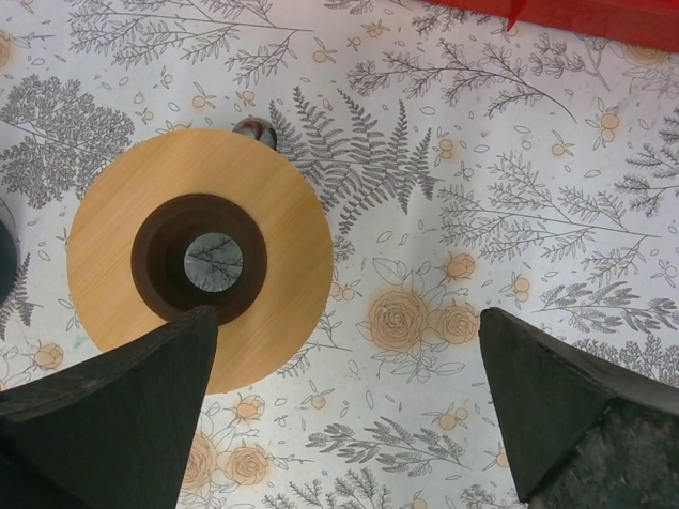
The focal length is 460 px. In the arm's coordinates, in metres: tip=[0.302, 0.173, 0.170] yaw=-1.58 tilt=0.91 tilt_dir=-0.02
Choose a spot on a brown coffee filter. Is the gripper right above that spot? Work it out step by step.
Brown coffee filter: at (199, 182)
Where the gripper would land: (347, 298)
Offset right in the image ≈ -0.066 m
Offset up in the image ≈ 0.056 m
Image right, in the arm's axes = (cos(yaw), sin(yaw)) = (cos(-1.58), sin(-1.58)) = (-0.009, -1.000)
Image up, in the arm's axes = (-sin(yaw), cos(yaw)) = (1.000, -0.009)
Move = offset right * image right + offset up * image up = -0.066 * (-0.009, -1.000) + 0.056 * (1.000, -0.009) = (0.057, 0.065) m
New position = tip + move = (0.302, 0.173) + (0.057, 0.065) = (0.359, 0.238) m
Distance to move = sqrt(0.057^2 + 0.065^2) = 0.086 m
Lined up (within 0.02 m)? 0.086 >= 0.02, so no
